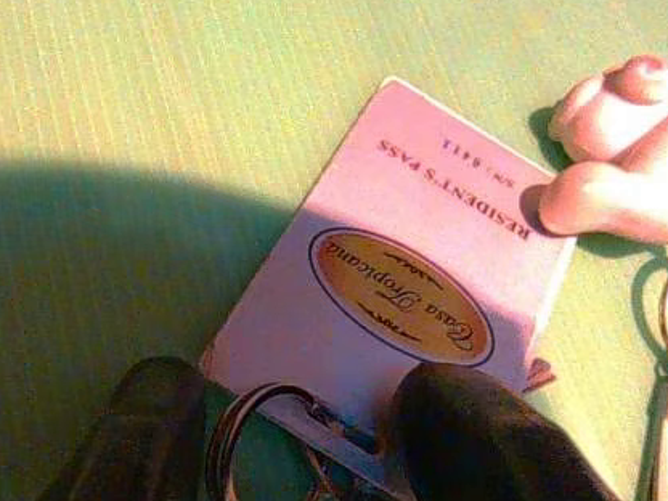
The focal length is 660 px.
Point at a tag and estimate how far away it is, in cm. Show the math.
Location: (413, 257)
Edge pixels: (294, 220), (527, 372)
Apparent size = sqrt((527 - 294)^2 + (372 - 220)^2) = 278 px
Physical size: about 5.2 cm
Distance from the camera = focal length * physical size / apparent size = 660 * 5.2 / 278 = 12.3 cm
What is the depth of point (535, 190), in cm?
14.3
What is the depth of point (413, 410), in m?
0.098
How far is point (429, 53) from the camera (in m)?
0.156
